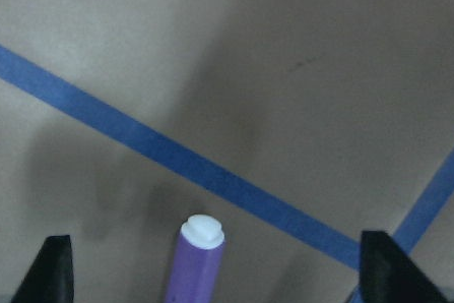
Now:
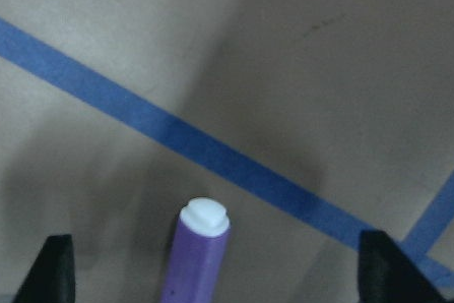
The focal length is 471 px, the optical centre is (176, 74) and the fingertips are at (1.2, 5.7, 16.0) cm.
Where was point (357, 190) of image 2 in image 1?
[338, 207]
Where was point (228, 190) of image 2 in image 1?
[223, 207]
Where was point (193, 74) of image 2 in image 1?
[191, 106]
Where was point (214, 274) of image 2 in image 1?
[211, 283]
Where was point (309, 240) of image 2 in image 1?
[296, 252]
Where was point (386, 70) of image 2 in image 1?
[363, 101]
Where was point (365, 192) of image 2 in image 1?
[345, 209]
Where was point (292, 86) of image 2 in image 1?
[278, 116]
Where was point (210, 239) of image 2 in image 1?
[207, 251]
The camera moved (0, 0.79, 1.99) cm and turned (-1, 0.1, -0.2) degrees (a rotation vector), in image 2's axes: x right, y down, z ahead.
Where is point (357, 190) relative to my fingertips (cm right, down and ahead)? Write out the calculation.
In image 1: (338, 207)
Lens distortion: small
Without the rotation = (338, 207) rotated by (1, -0.1, 0.2) degrees = (336, 199)
Disparity in x = 336 - 357 = -21 px
Pixels from centre = 336 - 176 = 160 px
Depth = (focal length × move right - pixels from centre × move ahead) / disparity = (471 × 0 - 160 × 1.99) / (-21) = (0 - 318.4) / (-21) = -318.4 / (-21) = 15.2 cm
Right of the camera = (x - centre x) × depth / focal length = (357 - 176) × 15.2 / 471 = 5.8 cm
Down from the camera = (y - centre y) × depth / focal length = (190 - 74) × 15.2 / 471 = 3.7 cm
From the fingertips = (right, down, depth) - fingertips = (5.8, 3.7, 15.2) - (1.2, 5.7, 16.0) = (4.6, -2.0, -0.8) cm
Would closing now pinch that exact spot? no
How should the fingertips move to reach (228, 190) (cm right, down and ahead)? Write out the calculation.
In image 1: (223, 207)
Lens distortion: small
Without the rotation = (223, 207) rotated by (1, -0.1, 0.2) degrees = (222, 198)
Disparity in y = 198 - 190 = 8 px, too small to triangulate
Estimated depth ≈ 15.1 cm
Right of the camera = (x - centre x) × depth / focal length = (228 - 176) × 15.1 / 471 = 1.7 cm
Down from the camera = (y - centre y) × depth / focal length = (190 - 74) × 15.1 / 471 = 3.7 cm
From the fingertips = (right, down, depth) - fingertips = (1.7, 3.7, 15.1) - (1.2, 5.7, 16.0) = (0.5, -2.0, -0.9) cm
Would closing now pinch that exact spot? no
